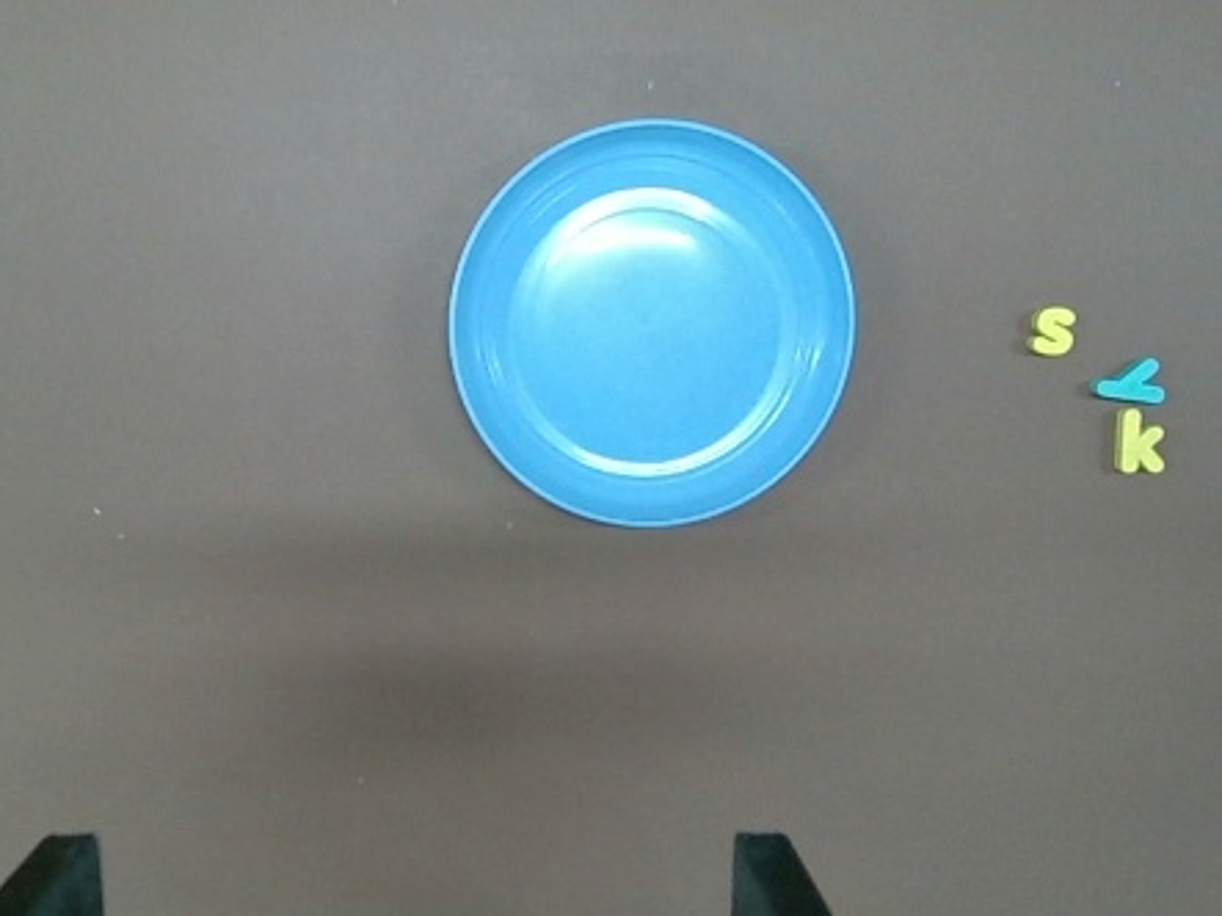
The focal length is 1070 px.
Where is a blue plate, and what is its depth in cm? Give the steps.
Pixel: (655, 291)
Endpoints: (652, 122), (652, 525)
Apparent size = 525 - 122 = 403 px
Real size ~ 19.6 cm
Depth = focal length * real size / apparent size = 1070 * 19.6 / 403 = 52.0 cm
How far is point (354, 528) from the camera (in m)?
0.560
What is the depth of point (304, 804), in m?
0.580
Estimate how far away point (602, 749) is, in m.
0.573
